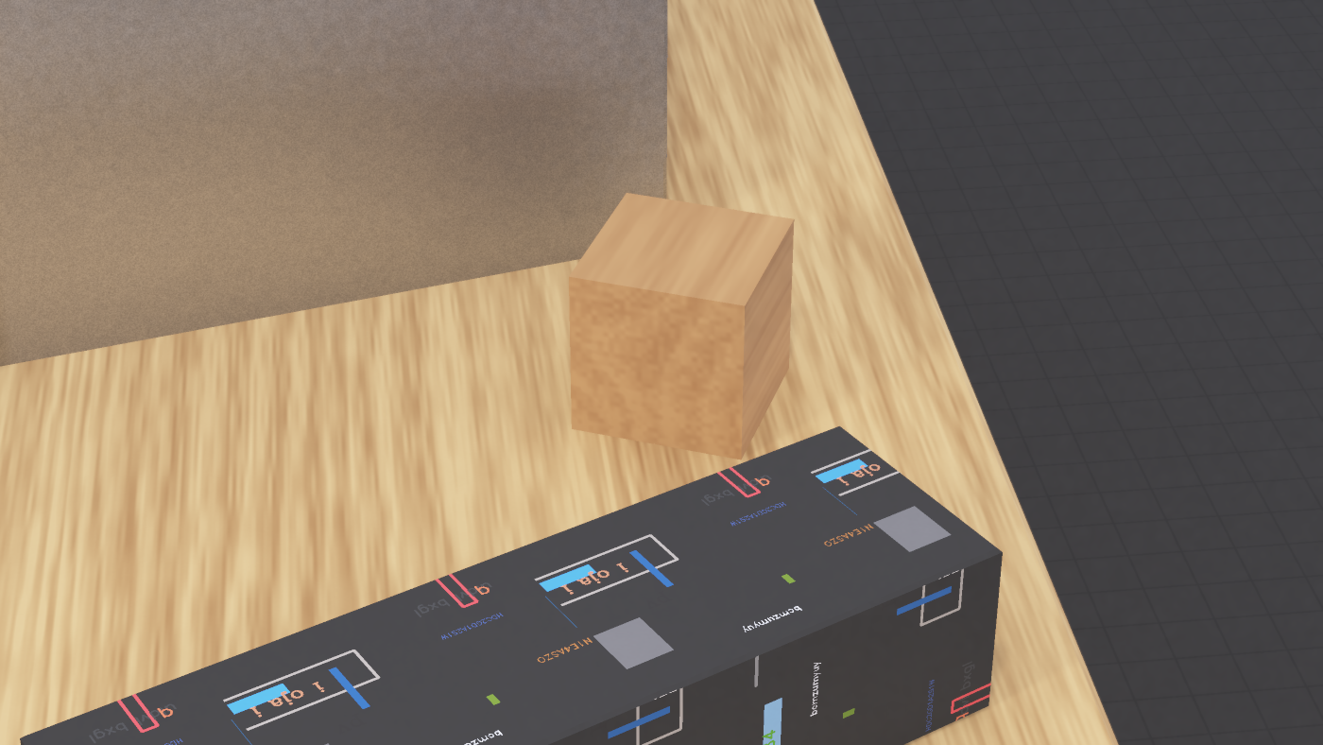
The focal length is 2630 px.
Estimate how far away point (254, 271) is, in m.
0.639
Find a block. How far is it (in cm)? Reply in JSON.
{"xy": [680, 324], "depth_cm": 58.1}
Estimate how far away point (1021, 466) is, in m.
2.029
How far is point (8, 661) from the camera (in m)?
0.534
